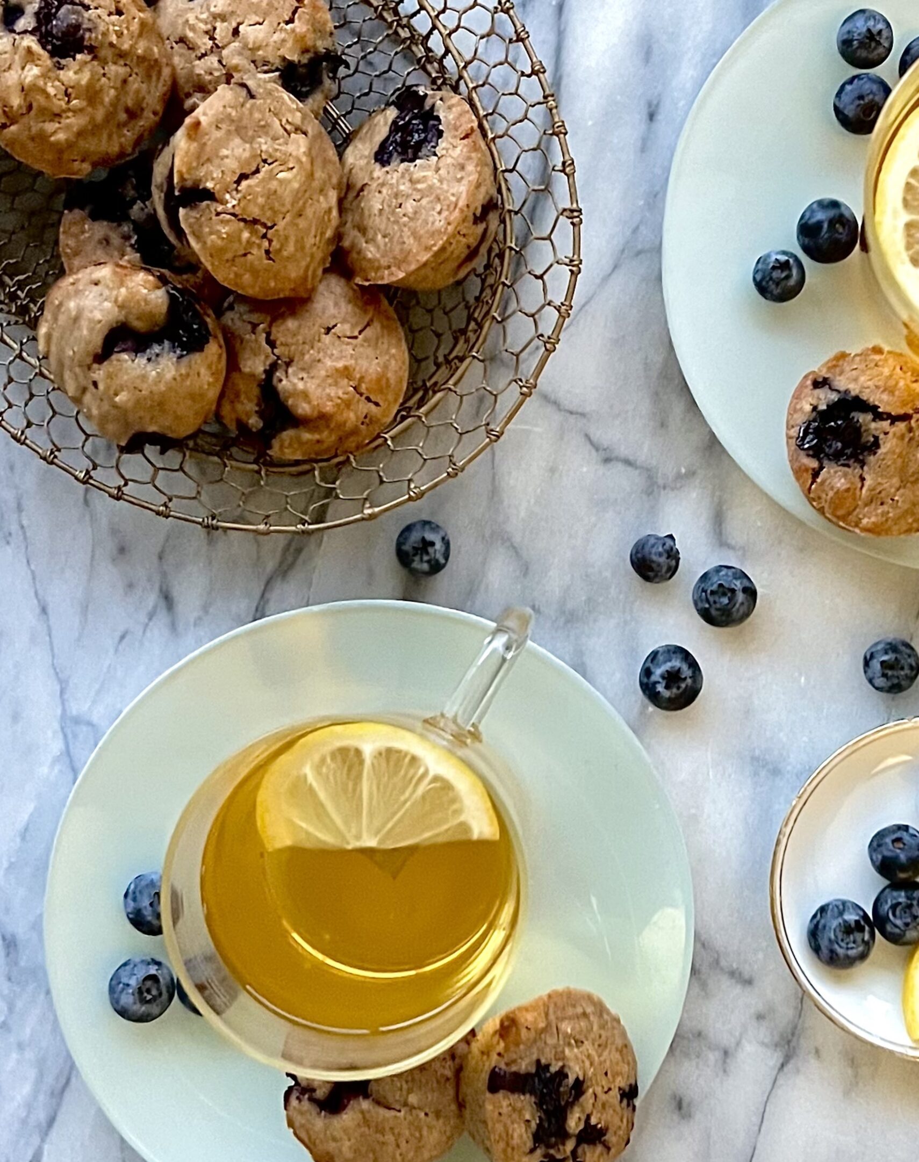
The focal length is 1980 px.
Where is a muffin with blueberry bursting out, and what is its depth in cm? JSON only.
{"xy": [251, 192], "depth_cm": 44.4}
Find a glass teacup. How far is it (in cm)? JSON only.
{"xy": [351, 896], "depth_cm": 44.3}
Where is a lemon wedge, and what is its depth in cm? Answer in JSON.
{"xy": [370, 792], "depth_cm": 43.7}
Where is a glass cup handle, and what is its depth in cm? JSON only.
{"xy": [485, 676], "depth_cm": 43.7}
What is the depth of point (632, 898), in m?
0.485
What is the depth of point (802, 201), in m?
0.495
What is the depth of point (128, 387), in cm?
44.7
